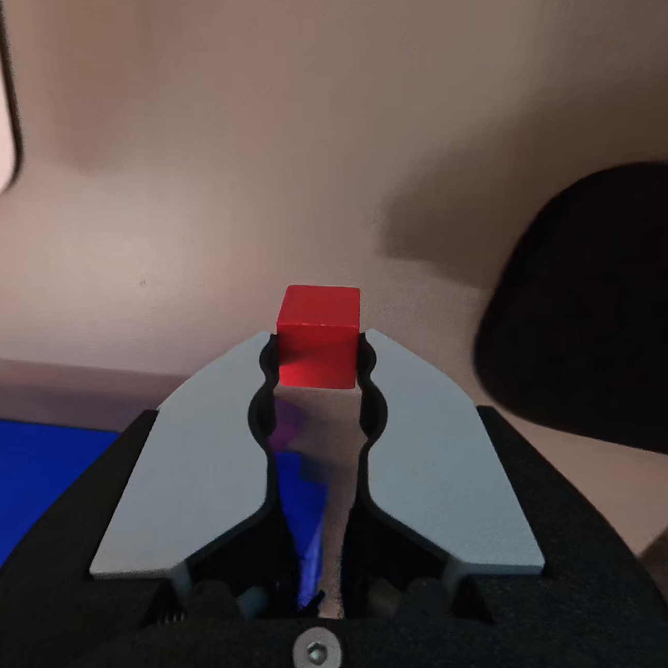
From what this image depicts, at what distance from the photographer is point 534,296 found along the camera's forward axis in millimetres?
185

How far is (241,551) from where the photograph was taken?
0.216 feet

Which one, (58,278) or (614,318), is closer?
(614,318)

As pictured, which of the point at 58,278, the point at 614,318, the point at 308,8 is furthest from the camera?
the point at 58,278

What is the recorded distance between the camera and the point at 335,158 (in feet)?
0.591

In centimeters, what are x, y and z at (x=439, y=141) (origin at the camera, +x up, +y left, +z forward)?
(7.6, -4.2, 17.6)

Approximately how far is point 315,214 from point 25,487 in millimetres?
200

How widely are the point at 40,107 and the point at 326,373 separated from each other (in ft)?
0.540

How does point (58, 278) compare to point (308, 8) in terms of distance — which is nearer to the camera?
point (308, 8)

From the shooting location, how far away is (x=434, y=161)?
7.06 inches

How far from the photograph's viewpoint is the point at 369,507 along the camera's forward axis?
7.0cm

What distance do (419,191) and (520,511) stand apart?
14.6 cm

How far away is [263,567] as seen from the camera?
0.074m

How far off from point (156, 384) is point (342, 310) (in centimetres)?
15.5

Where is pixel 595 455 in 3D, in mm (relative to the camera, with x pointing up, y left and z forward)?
(-72, -153, 247)

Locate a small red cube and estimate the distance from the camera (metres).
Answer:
(318, 337), 0.125 metres

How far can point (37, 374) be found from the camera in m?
0.238

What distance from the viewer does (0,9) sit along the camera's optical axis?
0.527 ft
